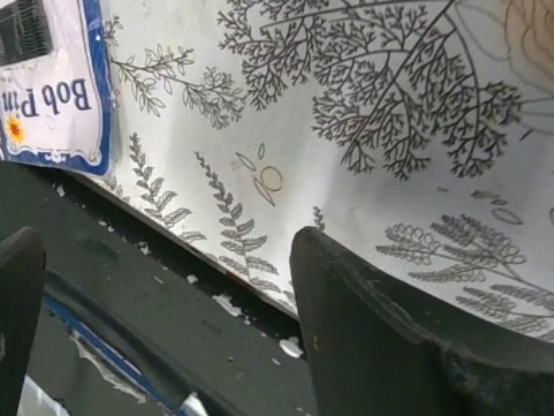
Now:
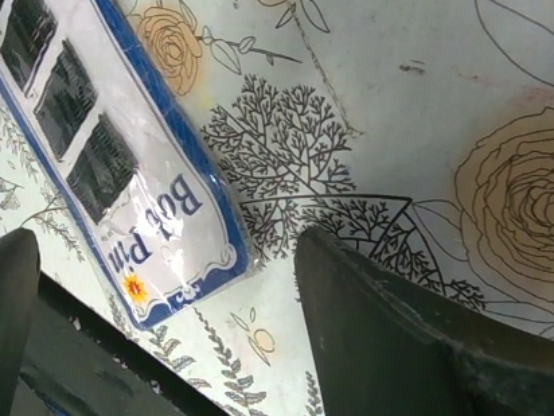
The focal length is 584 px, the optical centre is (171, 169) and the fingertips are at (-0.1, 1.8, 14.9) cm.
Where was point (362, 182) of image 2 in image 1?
out of view
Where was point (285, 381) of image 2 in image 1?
[290, 221]
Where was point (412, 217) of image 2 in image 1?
[452, 18]
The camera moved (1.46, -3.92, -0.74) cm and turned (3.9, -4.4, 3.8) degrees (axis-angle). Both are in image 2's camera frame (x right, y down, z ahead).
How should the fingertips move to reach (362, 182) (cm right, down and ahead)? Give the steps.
In image 1: out of view, so can't triangulate
Depth: about 13.6 cm
Right of the camera = (x - centre x) * depth / focal length = (362 - 171) * 13.6 / 584 = 4.4 cm
Down from the camera = (y - centre y) * depth / focal length = (182 - 169) * 13.6 / 584 = 0.3 cm
Offset = (right, down, depth) - fingertips = (4.4, 0.3, 13.6) - (-0.1, 1.8, 14.9) = (4.5, -1.5, -1.3) cm
Between the fingers? no
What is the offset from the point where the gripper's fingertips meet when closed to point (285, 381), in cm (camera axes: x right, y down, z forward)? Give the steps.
In image 1: (290, 221)
Lens distortion: small
Without the rotation = (290, 221) rotated by (-3.9, 4.4, -3.8) degrees = (343, 253)
Disparity in y = 253 - 381 = -128 px
Pixels from centre = 253 - 169 = 84 px
Depth = (focal length * move down - pixels from centre * move ahead) / disparity = (584 * (-3.92) - 84 * (-0.74)) / (-128) = (-2289.28 - (-62.16)) / (-128) = -2227.12 / (-128) = 17.4 cm
Right of the camera = (x - centre x) * depth / focal length = (285 - 171) * 17.4 / 584 = 3.4 cm
Down from the camera = (y - centre y) * depth / focal length = (381 - 169) * 17.4 / 584 = 6.3 cm
Offset = (right, down, depth) - fingertips = (3.4, 6.3, 17.4) - (-0.1, 1.8, 14.9) = (3.5, 4.5, 2.5) cm
Between the fingers? no
